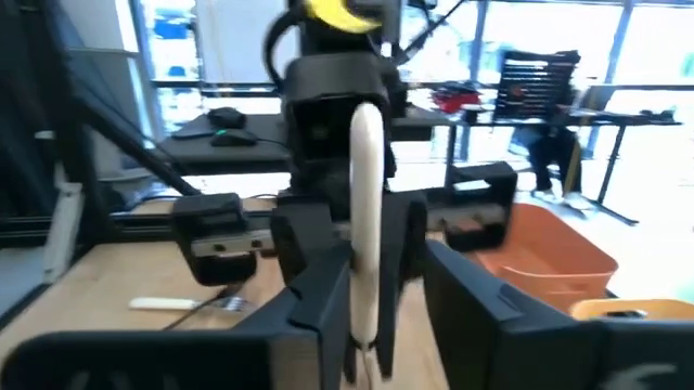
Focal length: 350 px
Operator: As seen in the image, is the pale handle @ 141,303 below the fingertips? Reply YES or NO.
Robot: YES
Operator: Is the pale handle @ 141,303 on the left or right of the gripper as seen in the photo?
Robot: left
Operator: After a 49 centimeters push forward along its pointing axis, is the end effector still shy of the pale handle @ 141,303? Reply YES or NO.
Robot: NO
